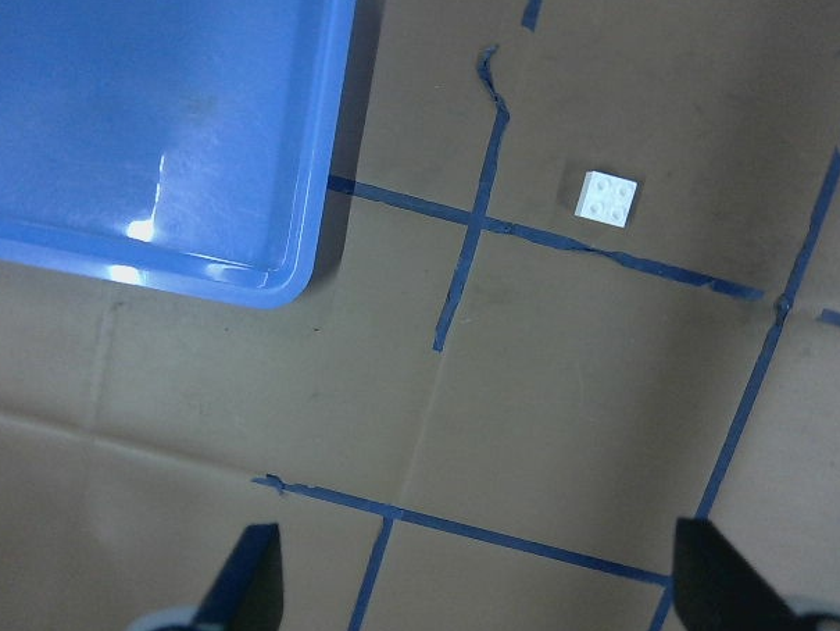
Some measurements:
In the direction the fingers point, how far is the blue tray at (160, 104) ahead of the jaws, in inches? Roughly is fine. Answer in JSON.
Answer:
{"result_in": 12}
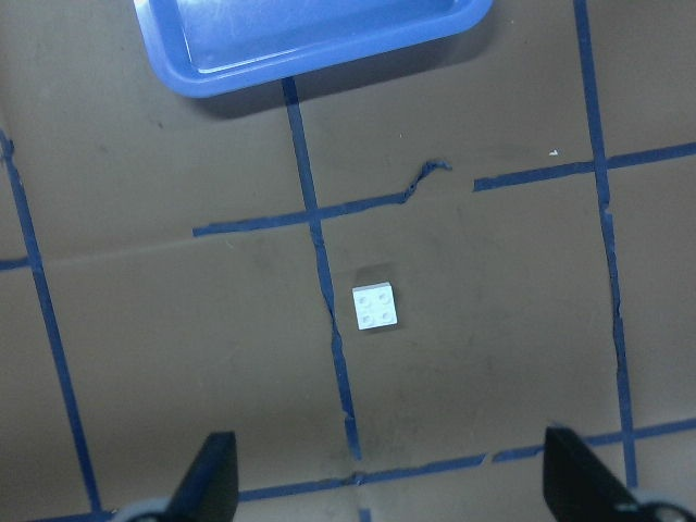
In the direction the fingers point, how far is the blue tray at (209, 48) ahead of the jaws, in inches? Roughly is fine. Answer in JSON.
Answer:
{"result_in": 10}
